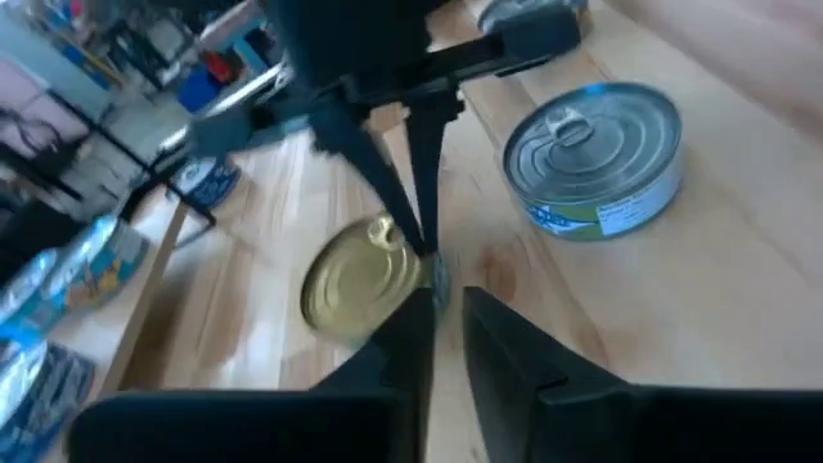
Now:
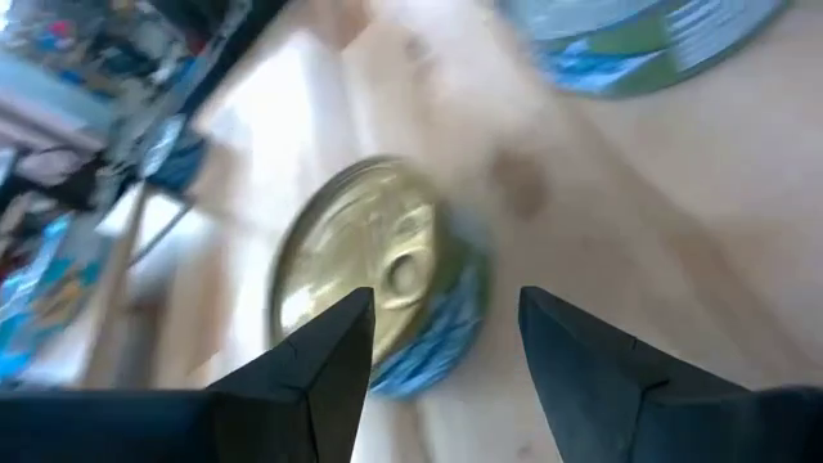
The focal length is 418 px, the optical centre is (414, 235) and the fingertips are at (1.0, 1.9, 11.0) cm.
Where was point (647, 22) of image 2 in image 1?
[587, 208]
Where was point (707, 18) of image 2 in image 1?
[621, 212]
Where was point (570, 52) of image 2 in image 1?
[541, 208]
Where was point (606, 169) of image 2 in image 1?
[551, 282]
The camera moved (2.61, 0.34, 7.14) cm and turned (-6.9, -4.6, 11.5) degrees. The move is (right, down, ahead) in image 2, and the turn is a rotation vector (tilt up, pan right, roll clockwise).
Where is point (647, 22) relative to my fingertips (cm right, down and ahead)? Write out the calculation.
Match in image 1: (587, 208)
Lens distortion: small
Without the rotation = (587, 208) rotated by (6.9, 4.6, -11.5) degrees = (617, 115)
Shift in y = 115 - 22 = 93 px
Pixels from centre = 115 - 235 = -120 px
Depth = (focal length × move down - pixels from centre × move ahead) / shift = (418 × 0.34 - (-120) × 7.14) / 93 = (142.12 - (-856.8)) / 93 = 998.92 / 93 = 10.7 cm
Right of the camera = (x - centre x) × depth / focal length = (647 - 414) × 10.7 / 418 = 6.0 cm
Down from the camera = (y - centre y) × depth / focal length = (22 - 235) × 10.7 / 418 = -5.5 cm
From the fingertips = (right, down, depth) - fingertips = (6.0, -5.5, 10.7) - (1.0, 1.9, 11.0) = (5.0, -7.4, -0.3) cm
Between the fingers? no
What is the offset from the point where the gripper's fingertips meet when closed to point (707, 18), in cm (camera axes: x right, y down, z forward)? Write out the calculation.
Match in image 1: (621, 212)
Lens distortion: small
Without the rotation = (621, 212) rotated by (6.9, 4.6, -11.5) degrees = (655, 112)
Shift in y = 112 - 18 = 94 px
Pixels from centre = 112 - 235 = -123 px
Depth = (focal length × move down - pixels from centre × move ahead) / shift = (418 × 0.34 - (-123) × 7.14) / 94 = (142.12 - (-878.22)) / 94 = 1020.34 / 94 = 10.9 cm
Right of the camera ≈ 7.8 cm
Down from the camera ≈ -5.7 cm
From the fingertips = (right, down, depth) - fingertips = (7.8, -5.7, 10.9) - (1.0, 1.9, 11.0) = (6.8, -7.6, -0.1) cm
Between the fingers? no
